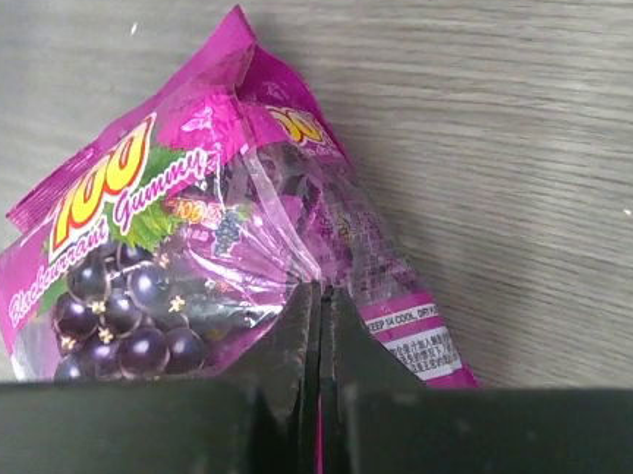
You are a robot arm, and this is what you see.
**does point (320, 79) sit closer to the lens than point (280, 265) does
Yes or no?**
No.

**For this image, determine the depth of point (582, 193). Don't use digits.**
Seventeen centimetres.

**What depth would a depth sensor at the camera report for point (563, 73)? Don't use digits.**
Seventeen centimetres.

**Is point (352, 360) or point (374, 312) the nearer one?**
Point (352, 360).

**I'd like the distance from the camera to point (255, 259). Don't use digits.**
Fifteen centimetres.

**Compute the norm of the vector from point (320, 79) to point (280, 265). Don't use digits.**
Nine centimetres.

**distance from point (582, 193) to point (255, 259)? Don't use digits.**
Ten centimetres.

